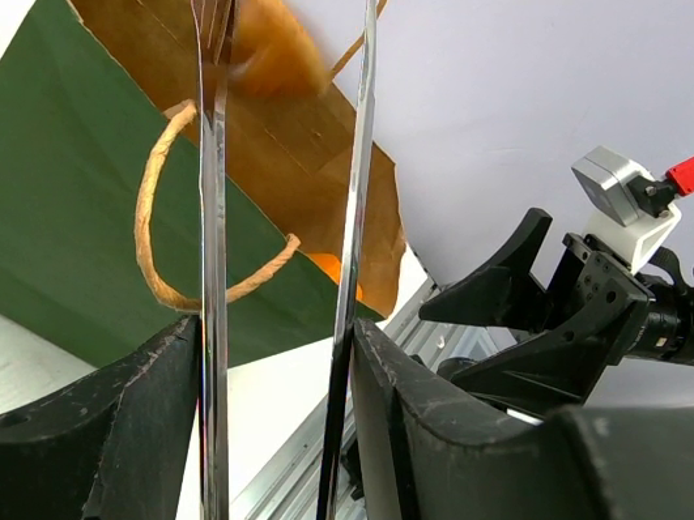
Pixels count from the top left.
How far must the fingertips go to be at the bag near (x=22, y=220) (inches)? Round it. approx. 8 inches
